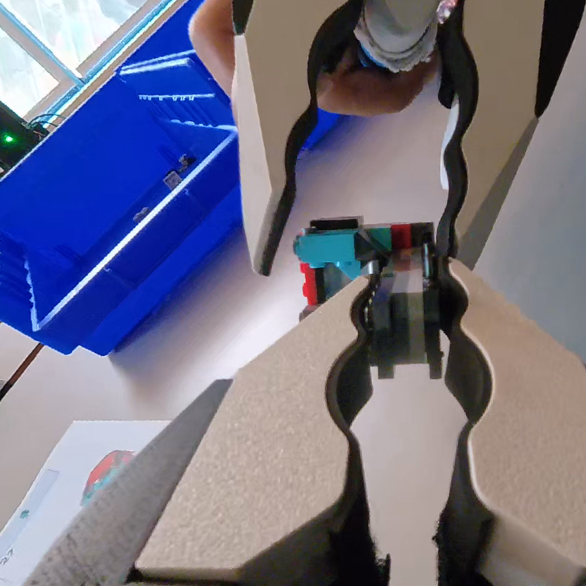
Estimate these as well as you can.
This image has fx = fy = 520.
Prompt: quick q: pixel (283, 522) farther from cam than pixel (226, 40)? (yes/no)
Response: No.

Prompt: Which is at a greater distance from the camera, pixel (79, 46) or pixel (246, 37)?
Response: Pixel (79, 46).

Prompt: How far off is pixel (313, 213) from whoever took this picture?
Response: Approximately 366 millimeters.

Prompt: Tell me the distance between pixel (216, 204) and pixel (251, 330).
Response: Approximately 128 millimeters.

Prompt: How much extra distance from the camera does pixel (216, 204) have compared with pixel (251, 330)?
Response: Approximately 89 millimeters.

Prompt: From pixel (246, 37), how far is pixel (313, 213)?
Response: Approximately 217 millimeters.

